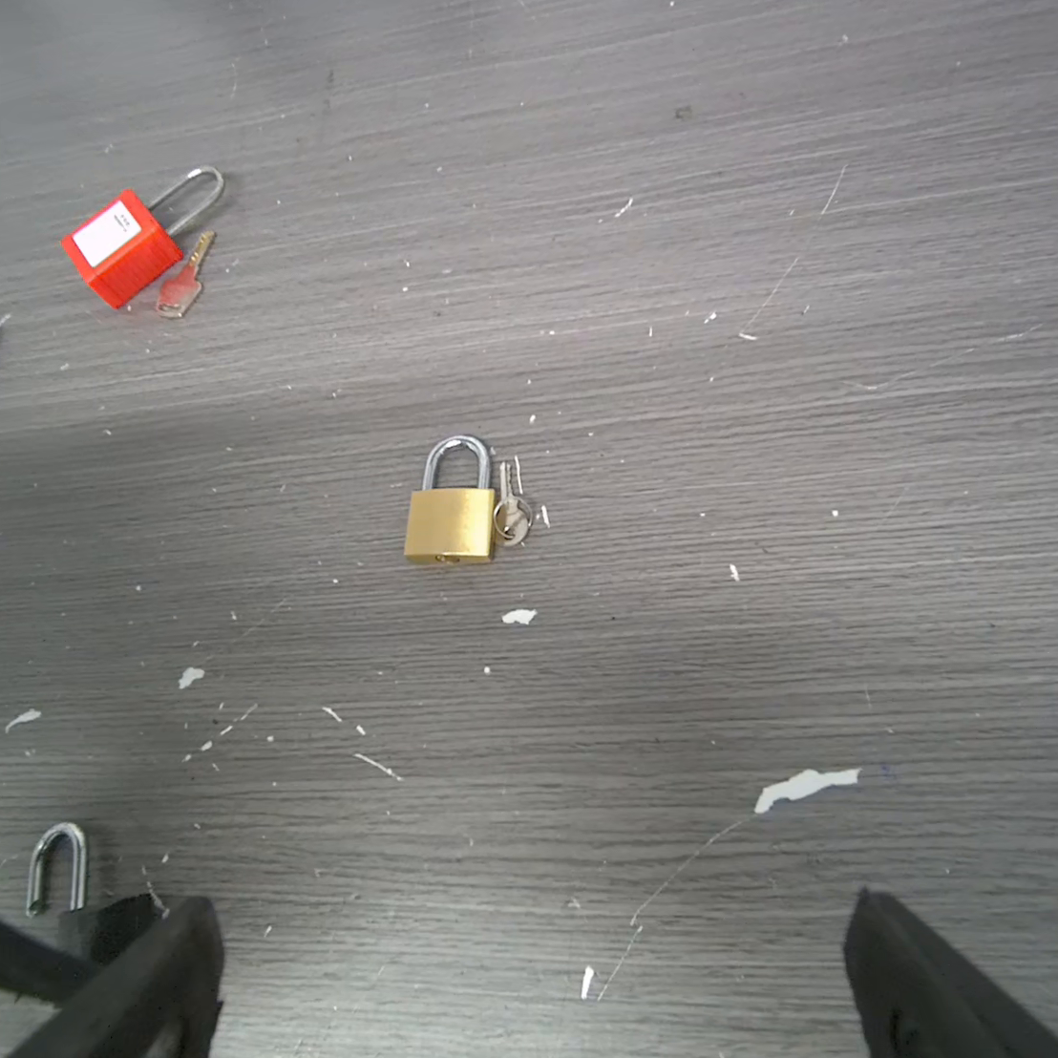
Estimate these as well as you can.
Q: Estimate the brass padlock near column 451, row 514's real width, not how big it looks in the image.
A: Approx. 34 millimeters.
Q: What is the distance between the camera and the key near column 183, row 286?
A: Approx. 333 millimeters.
